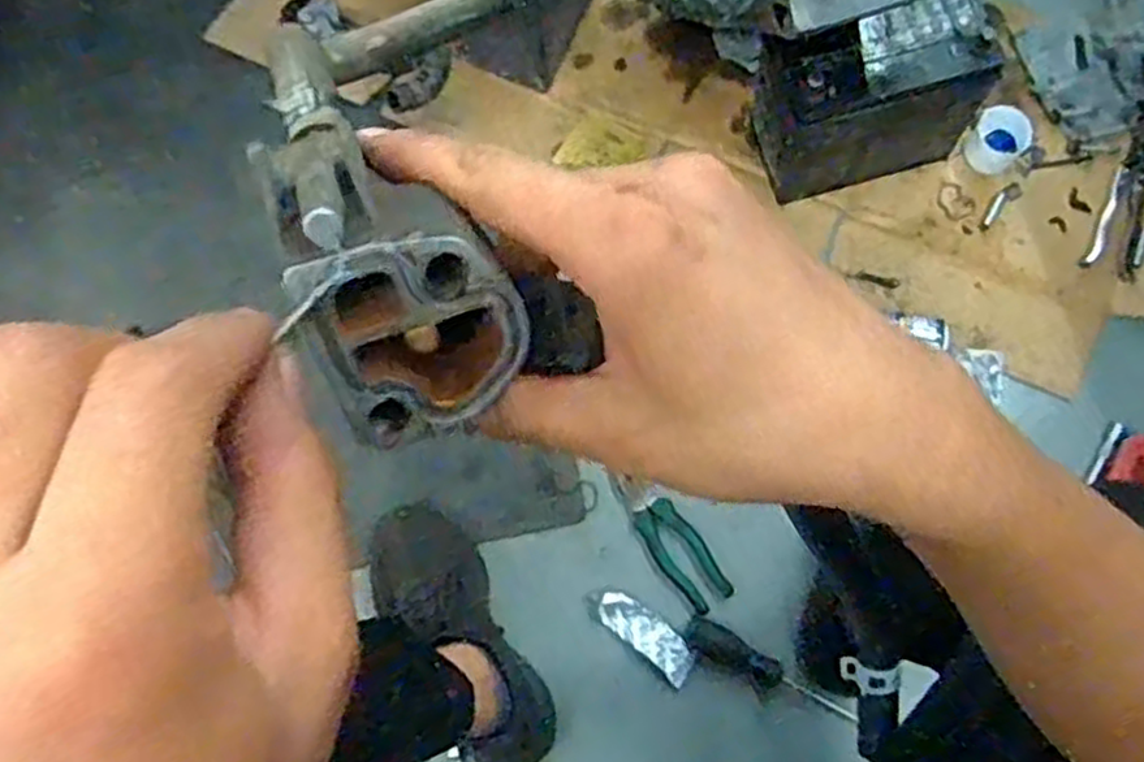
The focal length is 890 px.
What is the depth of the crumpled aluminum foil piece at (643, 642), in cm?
95.9
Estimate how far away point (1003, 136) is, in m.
1.081
